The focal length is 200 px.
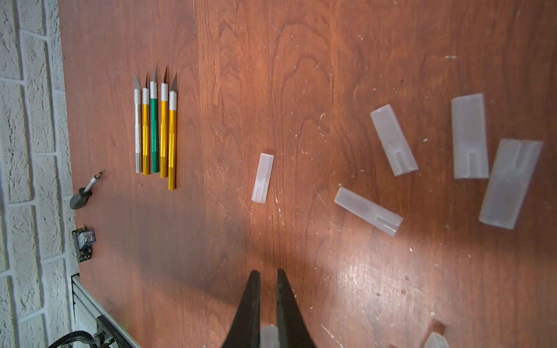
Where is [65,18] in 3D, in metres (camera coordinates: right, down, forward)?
(-0.470, -0.329, 0.450)

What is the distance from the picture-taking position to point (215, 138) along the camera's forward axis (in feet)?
0.682

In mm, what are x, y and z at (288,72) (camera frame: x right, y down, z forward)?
(16, -75, 159)

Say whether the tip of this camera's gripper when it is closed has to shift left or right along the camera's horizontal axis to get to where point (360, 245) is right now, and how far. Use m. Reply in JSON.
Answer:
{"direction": "right", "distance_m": 0.064}

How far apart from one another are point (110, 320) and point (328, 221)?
516 mm

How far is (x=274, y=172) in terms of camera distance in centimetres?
17.2

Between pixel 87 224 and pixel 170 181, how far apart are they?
374 millimetres

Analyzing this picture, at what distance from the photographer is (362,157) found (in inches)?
5.26

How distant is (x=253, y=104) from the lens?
179 mm

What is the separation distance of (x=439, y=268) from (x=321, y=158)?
0.307 ft

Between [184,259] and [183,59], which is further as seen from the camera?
[184,259]

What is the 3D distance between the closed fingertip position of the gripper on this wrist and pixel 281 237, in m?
0.077

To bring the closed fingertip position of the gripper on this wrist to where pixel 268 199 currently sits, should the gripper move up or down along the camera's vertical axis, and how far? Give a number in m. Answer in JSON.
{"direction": "up", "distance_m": 0.026}

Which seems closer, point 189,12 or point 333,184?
point 333,184

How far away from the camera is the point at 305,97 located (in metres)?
0.153

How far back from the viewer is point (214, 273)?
0.732ft

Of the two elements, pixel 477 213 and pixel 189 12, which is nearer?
pixel 477 213

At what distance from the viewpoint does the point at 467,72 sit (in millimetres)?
104

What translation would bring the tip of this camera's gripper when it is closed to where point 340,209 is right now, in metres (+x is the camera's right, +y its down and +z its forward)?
(0.052, -0.024, 0.048)

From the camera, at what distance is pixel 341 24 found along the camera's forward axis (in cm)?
13.5

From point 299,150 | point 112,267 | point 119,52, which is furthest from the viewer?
point 112,267

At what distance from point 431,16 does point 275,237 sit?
0.175m

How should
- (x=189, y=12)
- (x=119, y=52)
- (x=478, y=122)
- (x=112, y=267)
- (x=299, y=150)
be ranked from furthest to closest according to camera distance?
(x=112, y=267) → (x=119, y=52) → (x=189, y=12) → (x=299, y=150) → (x=478, y=122)

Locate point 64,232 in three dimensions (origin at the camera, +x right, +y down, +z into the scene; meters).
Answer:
(-0.551, 0.155, 0.527)

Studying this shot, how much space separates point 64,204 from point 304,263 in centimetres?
68.5

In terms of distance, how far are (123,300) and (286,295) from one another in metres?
0.432

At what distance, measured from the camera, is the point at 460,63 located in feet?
0.345
